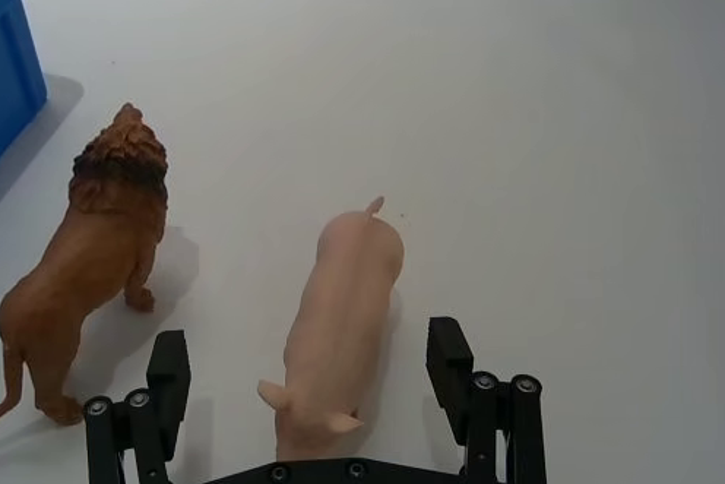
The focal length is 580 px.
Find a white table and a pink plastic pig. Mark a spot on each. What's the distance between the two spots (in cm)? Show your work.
White table: pixel (556, 135), depth ≈ 31.7 cm
Pink plastic pig: pixel (341, 296), depth ≈ 18.1 cm
Offset across the image ≈ 14.5 cm
Depth offset = 31.7 − 18.1 = 13.6 cm
Distance = √(offset across the image² + depth offset²) = √(14.5² + 13.6²) = 19.9 cm
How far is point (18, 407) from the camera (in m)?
0.192
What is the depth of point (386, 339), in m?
0.222
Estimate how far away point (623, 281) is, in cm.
25.1
